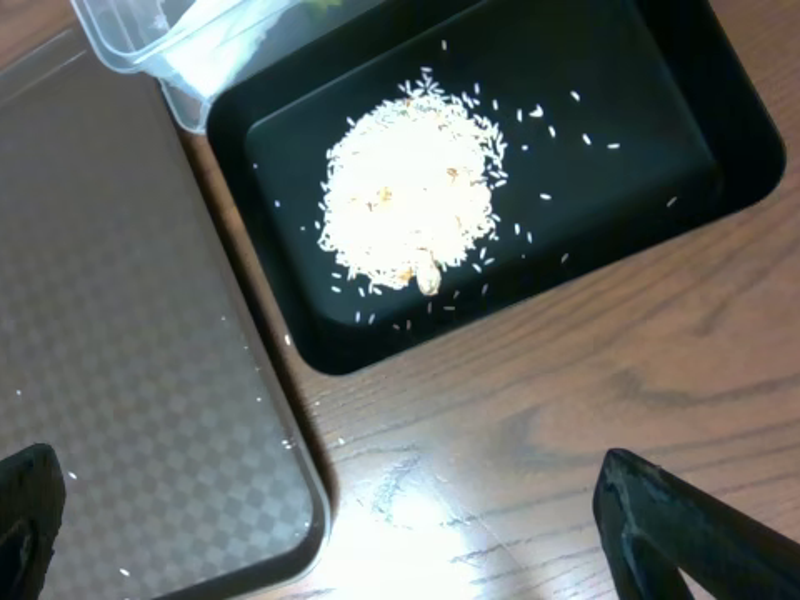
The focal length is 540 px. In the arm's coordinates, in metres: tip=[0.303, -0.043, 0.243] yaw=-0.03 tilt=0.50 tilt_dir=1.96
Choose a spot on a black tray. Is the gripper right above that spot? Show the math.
Black tray: pixel (744, 159)
Going straight down, the gripper lands at: (411, 362)
Offset right in the image ≈ 0.179 m
Offset up in the image ≈ 0.115 m
Image right, in the arm's axes = (cos(yaw), sin(yaw)) = (cos(-0.03), sin(-0.03)) = (1.000, -0.030)
Image up, in the arm's axes = (-sin(yaw), cos(yaw)) = (0.030, 1.000)
Move = offset right · image right + offset up · image up = 0.179 · (1.000, -0.030) + 0.115 · (0.030, 1.000) = (0.182, 0.110) m
New position = tip + move = (0.303, -0.043) + (0.182, 0.110) = (0.485, 0.067) m
Length of the move = √(0.182² + 0.110²) = 0.213 m
Lined up (within 0.02 m)? 0.213 ≥ 0.02, so no
